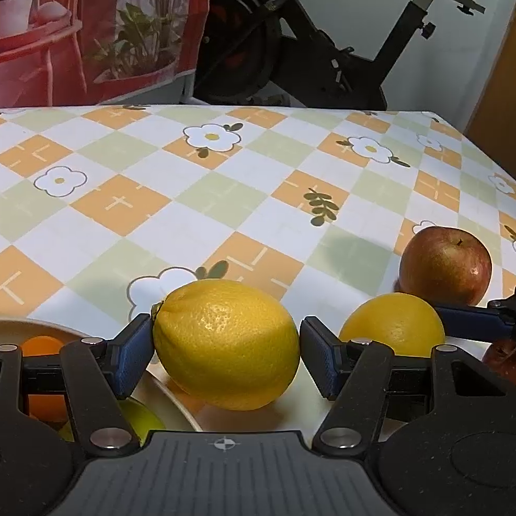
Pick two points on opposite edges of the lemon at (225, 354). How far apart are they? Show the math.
True span ≈ 5.0 cm
Opposite edges: (225, 279), (225, 409)
Span in pixels = 409 - 279 = 130 px
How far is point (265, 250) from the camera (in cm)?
27.5
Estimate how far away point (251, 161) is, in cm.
35.8
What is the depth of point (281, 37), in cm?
119.1
